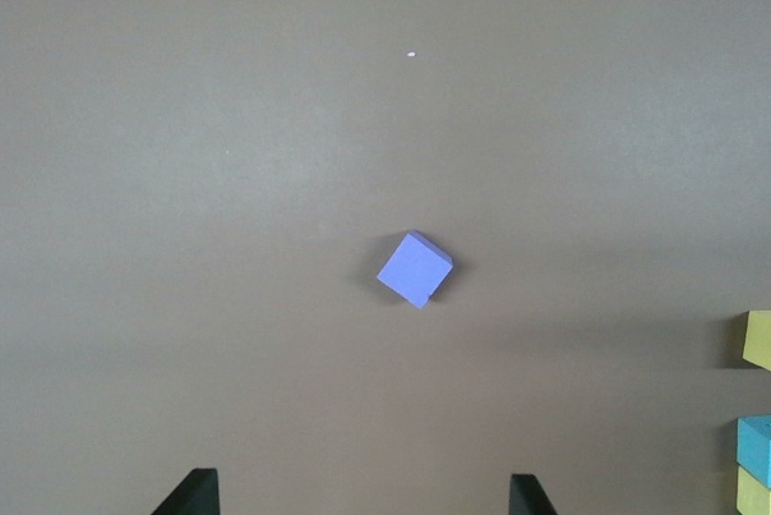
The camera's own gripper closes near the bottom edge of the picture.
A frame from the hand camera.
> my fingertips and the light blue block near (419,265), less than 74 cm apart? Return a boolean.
True
